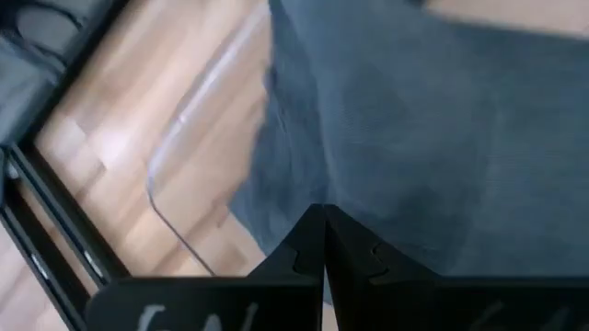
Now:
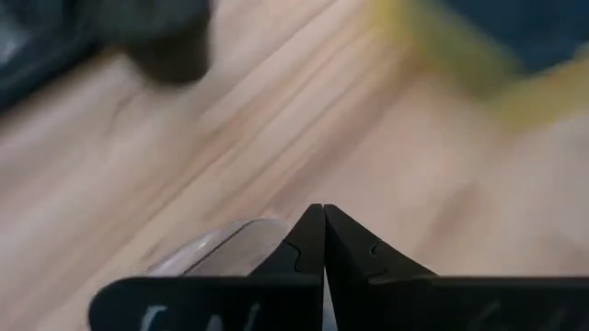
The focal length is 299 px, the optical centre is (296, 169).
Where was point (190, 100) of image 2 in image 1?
out of view
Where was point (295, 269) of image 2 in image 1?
on the gripper
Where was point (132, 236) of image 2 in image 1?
[231, 104]
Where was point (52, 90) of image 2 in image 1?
out of view
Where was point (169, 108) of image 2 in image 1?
out of view
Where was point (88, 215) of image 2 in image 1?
[194, 90]
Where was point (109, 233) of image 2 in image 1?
[212, 103]
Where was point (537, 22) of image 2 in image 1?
out of view
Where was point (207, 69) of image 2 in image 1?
out of view
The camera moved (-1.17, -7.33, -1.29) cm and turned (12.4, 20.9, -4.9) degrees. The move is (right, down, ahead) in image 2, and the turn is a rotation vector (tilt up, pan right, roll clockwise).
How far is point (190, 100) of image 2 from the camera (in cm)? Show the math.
In image 1: out of view, so can't triangulate
Depth ≈ 31.0 cm
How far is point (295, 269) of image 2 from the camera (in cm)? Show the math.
In image 1: it moves with the camera, so can't triangulate
Depth ≈ 6.2 cm
